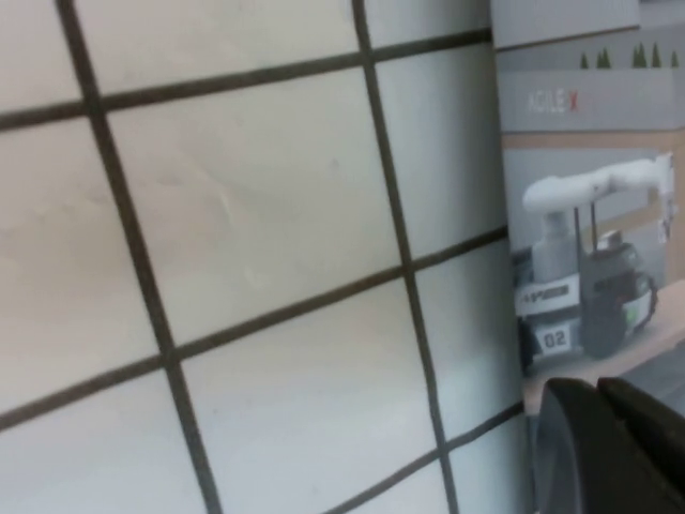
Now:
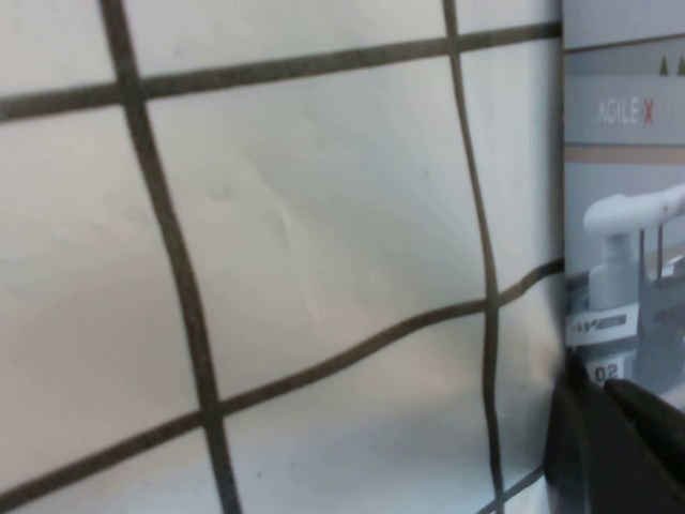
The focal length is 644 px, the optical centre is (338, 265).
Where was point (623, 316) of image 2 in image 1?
[565, 287]
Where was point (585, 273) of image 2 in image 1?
[528, 248]
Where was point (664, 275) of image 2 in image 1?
[599, 249]
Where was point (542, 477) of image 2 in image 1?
[500, 426]
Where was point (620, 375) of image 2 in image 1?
[567, 341]
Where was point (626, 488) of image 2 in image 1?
on the gripper
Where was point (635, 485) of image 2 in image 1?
on the gripper
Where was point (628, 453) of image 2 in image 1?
on the gripper
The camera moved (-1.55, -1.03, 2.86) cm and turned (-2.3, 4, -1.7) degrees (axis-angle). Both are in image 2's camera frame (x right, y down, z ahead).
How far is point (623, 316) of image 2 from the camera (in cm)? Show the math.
Match in image 1: (565, 287)
Lens distortion: small
With the camera's turn undone = (565, 287) rotated by (2.3, -4, 1.7) degrees = (515, 267)
Disparity in x = 515 - 623 = -108 px
Pixels from centre = 515 - 338 = 177 px
Depth = (focal length * move right - pixels from centre * move ahead) / disparity = (644 * (-1.55) - 177 * 2.86) / (-108) = (-998.2 - 506.22) / (-108) = -1504.42 / (-108) = 13.9 cm
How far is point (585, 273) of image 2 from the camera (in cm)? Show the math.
Match in image 1: (528, 248)
Lens distortion: small
With the camera's turn undone = (528, 248) rotated by (2.3, -4, 1.7) degrees = (481, 228)
Disparity in x = 481 - 585 = -104 px
Pixels from centre = 481 - 338 = 143 px
Depth = (focal length * move right - pixels from centre * move ahead) / disparity = (644 * (-1.55) - 143 * 2.86) / (-104) = (-998.2 - 408.98) / (-104) = -1407.18 / (-104) = 13.5 cm
